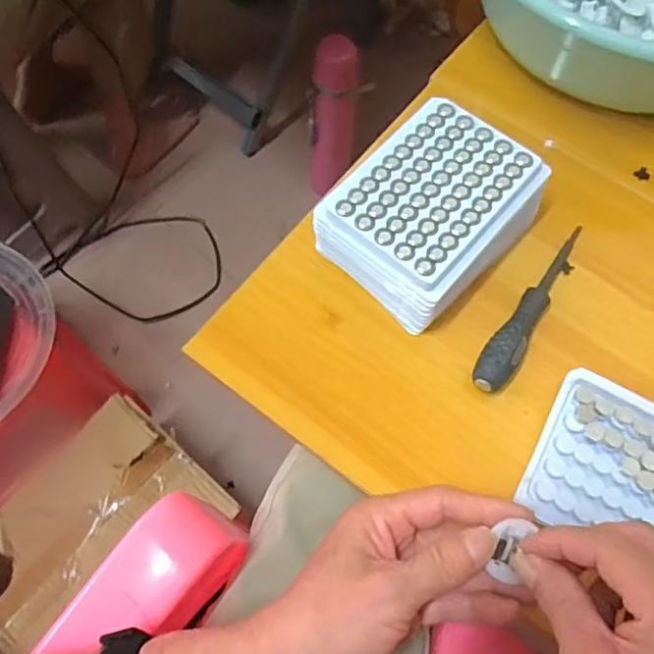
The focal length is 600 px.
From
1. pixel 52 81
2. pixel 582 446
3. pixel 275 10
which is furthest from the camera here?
pixel 275 10

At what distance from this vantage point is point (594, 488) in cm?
34.8

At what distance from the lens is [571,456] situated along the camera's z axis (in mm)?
355

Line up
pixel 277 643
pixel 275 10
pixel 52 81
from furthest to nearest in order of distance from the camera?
pixel 275 10, pixel 52 81, pixel 277 643

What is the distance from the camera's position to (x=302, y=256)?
0.414 metres

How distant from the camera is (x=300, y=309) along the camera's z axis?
1.326ft

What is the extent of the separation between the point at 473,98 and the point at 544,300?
177 millimetres

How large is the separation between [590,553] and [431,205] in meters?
0.208

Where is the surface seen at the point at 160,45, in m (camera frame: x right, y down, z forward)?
(-0.262, -0.442, 0.950)

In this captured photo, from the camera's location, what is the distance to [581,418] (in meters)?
0.358

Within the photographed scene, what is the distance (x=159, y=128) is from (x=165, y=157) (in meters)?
0.049

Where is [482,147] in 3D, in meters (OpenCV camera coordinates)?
(0.099, -0.114, 0.384)

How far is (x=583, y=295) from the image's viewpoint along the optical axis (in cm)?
40.6

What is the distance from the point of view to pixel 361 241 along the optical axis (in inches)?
14.31

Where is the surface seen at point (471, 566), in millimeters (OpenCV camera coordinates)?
(71, 118, 298)

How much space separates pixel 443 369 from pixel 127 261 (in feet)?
2.152

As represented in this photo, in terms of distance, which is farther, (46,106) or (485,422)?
(46,106)

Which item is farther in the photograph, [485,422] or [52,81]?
[52,81]

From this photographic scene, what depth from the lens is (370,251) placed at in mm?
364

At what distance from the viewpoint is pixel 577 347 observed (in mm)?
397

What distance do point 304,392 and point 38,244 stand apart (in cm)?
62.2

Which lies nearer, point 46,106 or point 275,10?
point 46,106

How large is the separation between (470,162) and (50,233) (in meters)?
0.685
